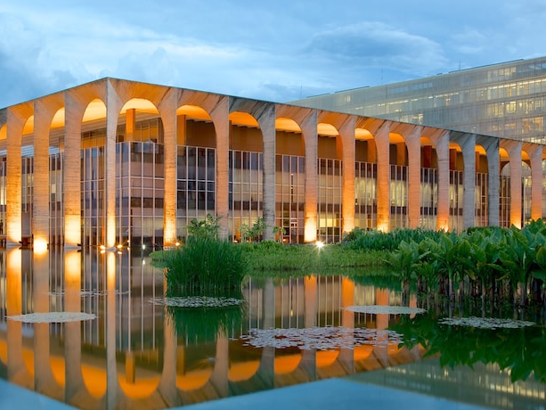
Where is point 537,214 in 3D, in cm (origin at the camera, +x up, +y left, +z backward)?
(-100, -2782, -7851)

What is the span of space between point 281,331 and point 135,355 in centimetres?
292

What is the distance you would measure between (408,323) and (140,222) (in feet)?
125

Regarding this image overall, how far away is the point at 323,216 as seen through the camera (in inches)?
2464

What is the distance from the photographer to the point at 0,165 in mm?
63478

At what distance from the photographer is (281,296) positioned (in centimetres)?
1670

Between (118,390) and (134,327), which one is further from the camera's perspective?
(134,327)

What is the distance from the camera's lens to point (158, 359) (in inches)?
345

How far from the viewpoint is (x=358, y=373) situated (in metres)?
8.21

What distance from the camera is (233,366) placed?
8.43m

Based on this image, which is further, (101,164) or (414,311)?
(101,164)

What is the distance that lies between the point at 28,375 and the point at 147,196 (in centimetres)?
4205

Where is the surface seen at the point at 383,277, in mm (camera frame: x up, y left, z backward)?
(-2282, -3441, -22755)

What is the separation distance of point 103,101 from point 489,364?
38.2 meters

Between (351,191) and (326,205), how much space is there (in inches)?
158

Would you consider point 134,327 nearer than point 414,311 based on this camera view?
Yes

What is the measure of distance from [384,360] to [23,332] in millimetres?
5403

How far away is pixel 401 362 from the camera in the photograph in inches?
352

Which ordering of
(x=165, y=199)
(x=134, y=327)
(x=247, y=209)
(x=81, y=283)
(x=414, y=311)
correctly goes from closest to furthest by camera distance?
(x=134, y=327), (x=414, y=311), (x=81, y=283), (x=165, y=199), (x=247, y=209)

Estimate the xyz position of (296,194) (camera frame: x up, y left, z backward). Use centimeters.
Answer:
(84, -187, -5910)

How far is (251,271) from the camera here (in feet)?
79.5

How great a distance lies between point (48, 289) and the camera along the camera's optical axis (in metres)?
17.6

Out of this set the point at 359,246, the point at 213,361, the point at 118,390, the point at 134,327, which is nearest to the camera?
the point at 118,390
